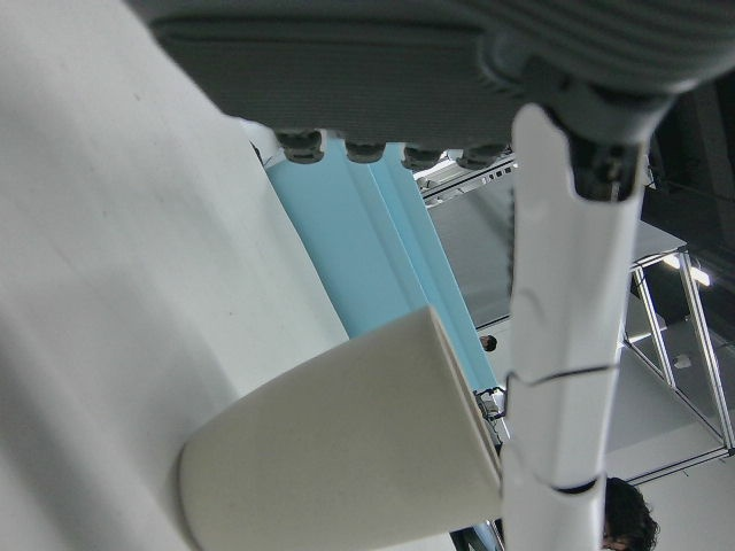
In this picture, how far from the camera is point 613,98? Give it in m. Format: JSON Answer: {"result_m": 0.066}
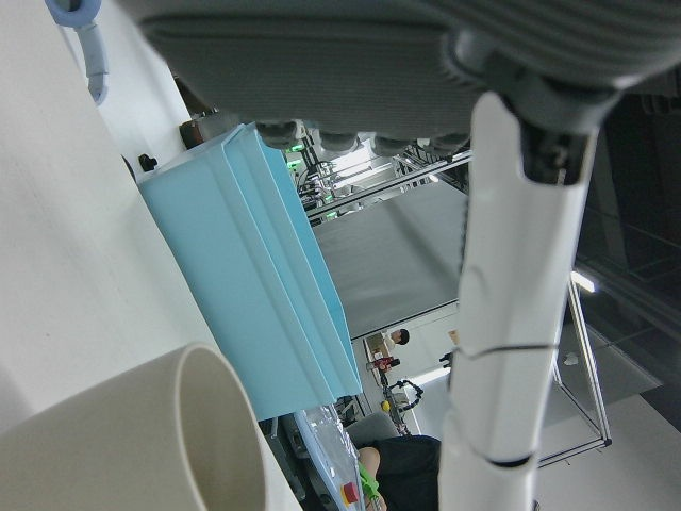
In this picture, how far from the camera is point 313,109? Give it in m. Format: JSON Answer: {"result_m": 0.086}
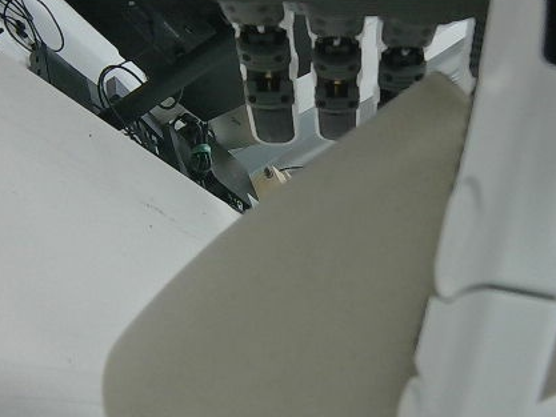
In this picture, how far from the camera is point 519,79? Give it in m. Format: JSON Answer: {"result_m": 0.074}
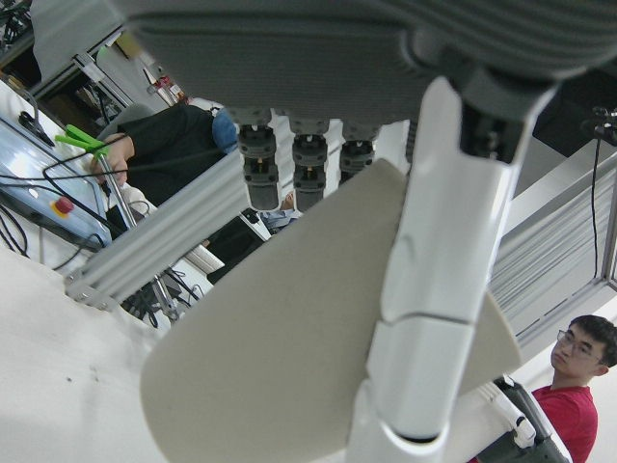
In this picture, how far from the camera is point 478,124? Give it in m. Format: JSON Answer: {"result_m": 0.073}
